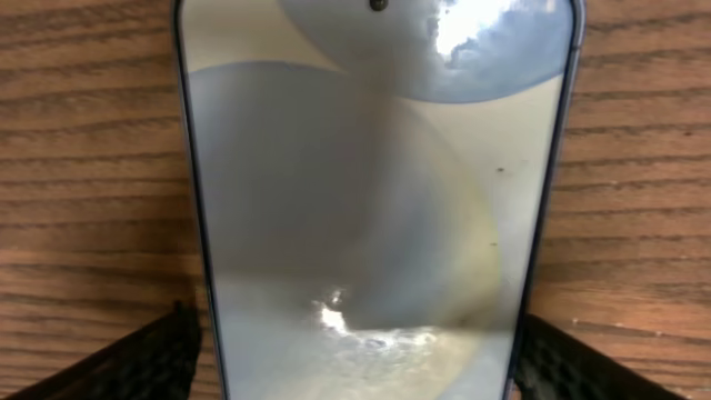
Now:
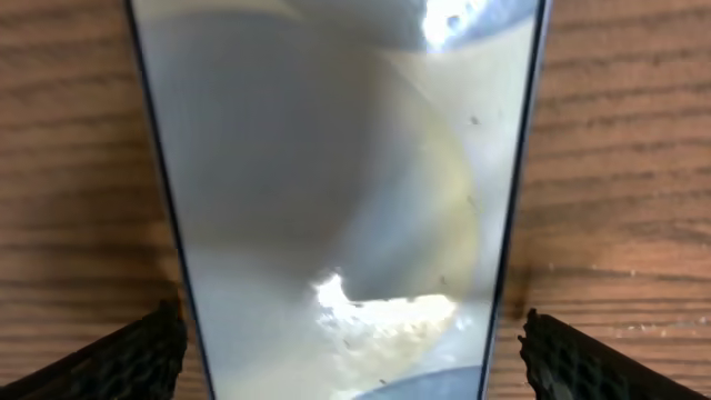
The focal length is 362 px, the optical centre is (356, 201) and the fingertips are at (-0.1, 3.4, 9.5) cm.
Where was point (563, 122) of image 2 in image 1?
[593, 183]
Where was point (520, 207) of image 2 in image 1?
[543, 257]
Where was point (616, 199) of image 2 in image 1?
[643, 260]
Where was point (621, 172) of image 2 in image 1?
[649, 234]
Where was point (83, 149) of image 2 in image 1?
[136, 183]
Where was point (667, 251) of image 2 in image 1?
[694, 314]
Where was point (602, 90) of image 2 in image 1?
[632, 156]
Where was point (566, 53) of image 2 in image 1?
[597, 120]
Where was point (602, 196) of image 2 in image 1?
[629, 256]
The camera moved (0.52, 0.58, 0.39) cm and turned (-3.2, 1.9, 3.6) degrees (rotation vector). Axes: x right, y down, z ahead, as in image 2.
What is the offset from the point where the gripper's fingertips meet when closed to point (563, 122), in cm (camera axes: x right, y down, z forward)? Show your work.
In image 1: (593, 183)
Lens distortion: small
Corrected for the turn = (593, 183) rotated by (3.2, -1.9, -3.6) degrees = (575, 149)
Shift in y = 149 - 122 = 27 px
Pixels from centre = 149 - 201 = -52 px
Depth = (focal length × move down - pixels from centre × move ahead) / shift = (362 × 0.58 - (-52) × 0.39) / 27 = (209.96 - (-20.28)) / 27 = 230.24 / 27 = 8.5 cm
Right of the camera = (x - centre x) × depth / focal length = (563 - 356) × 8.5 / 362 = 4.9 cm
Down from the camera = (y - centre y) × depth / focal length = (122 - 201) × 8.5 / 362 = -1.9 cm
From the fingertips = (right, down, depth) - fingertips = (4.9, -1.9, 8.5) - (-0.1, 3.4, 9.5) = (5.0, -5.3, -1.0) cm
If I closed now, would that point be between the fingertips? no
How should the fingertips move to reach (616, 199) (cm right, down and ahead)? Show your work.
In image 1: (643, 260)
Lens distortion: small
Corrected for the turn = (643, 260) rotated by (3.2, -1.9, -3.6) degrees = (625, 221)
Shift in y = 221 - 199 = 22 px
Pixels from centre = 221 - 201 = 20 px
Depth = (focal length × move down - pixels from centre × move ahead) / shift = (362 × 0.58 - 20 × 0.39) / 22 = (209.96 - 7.8) / 22 = 202.16 / 22 = 9.2 cm
Right of the camera = (x - centre x) × depth / focal length = (616 - 356) × 9.2 / 362 = 6.6 cm
Down from the camera = (y - centre y) × depth / focal length = (199 - 201) × 9.2 / 362 = -0.1 cm
From the fingertips = (right, down, depth) - fingertips = (6.6, -0.1, 9.2) - (-0.1, 3.4, 9.5) = (6.7, -3.5, -0.3) cm
If I closed now, would that point be between the fingertips? no
